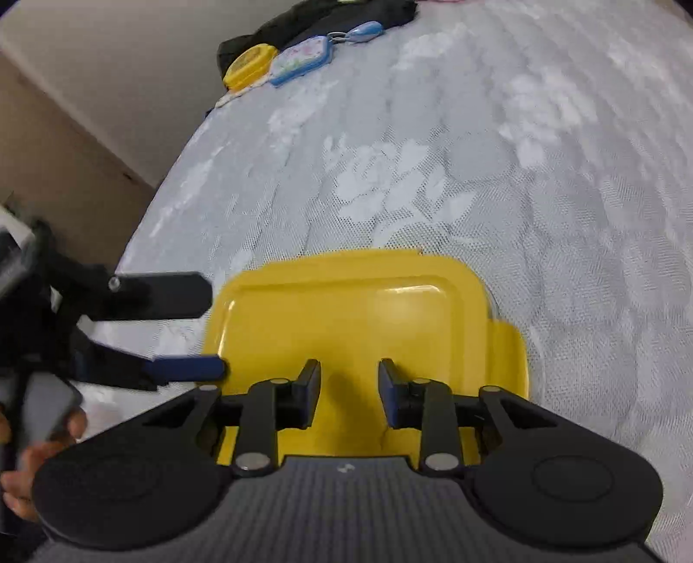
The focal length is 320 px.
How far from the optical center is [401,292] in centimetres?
17.1

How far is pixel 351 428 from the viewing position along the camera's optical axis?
15.0cm

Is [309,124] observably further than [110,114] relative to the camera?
No

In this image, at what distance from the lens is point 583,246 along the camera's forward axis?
20.0 cm

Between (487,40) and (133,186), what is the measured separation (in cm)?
245.9

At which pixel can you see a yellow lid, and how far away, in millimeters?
(351, 320), 174 millimeters

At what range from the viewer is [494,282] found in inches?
8.84

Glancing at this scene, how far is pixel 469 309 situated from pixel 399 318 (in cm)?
3.7

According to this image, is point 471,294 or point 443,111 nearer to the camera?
point 471,294

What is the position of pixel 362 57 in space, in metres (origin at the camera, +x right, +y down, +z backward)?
(0.029, -0.458, -0.502)

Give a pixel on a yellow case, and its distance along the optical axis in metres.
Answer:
(250, 65), 0.642 metres

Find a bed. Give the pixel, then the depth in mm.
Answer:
[497,182], 260 mm

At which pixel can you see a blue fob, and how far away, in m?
(362, 32), 0.511 m

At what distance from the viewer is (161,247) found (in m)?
0.490

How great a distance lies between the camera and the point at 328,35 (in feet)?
1.792

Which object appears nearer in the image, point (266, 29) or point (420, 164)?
point (420, 164)

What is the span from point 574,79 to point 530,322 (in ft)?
1.131

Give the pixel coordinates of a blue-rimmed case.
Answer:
(302, 60)

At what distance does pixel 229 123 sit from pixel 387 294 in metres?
0.651

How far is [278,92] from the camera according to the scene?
0.580m

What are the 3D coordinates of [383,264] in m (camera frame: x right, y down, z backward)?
(0.020, -0.016, -0.180)

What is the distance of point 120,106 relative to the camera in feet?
4.643

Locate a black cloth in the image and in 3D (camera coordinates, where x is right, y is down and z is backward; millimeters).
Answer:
(320, 17), at (-72, -756, -636)
